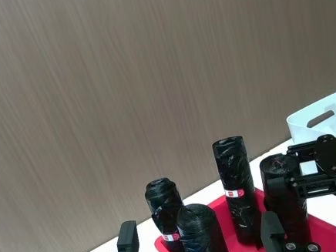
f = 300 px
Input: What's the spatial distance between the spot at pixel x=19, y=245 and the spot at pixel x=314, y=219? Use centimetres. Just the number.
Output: 47.1
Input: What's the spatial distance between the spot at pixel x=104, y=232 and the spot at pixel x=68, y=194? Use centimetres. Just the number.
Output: 10.5
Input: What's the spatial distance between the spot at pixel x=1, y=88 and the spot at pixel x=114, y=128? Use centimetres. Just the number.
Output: 18.7
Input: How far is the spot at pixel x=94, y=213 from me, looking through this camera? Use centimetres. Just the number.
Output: 57.0
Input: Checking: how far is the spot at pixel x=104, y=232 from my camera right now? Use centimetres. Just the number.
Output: 58.5
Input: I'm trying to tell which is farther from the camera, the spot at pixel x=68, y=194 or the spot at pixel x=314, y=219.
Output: spot at pixel x=68, y=194
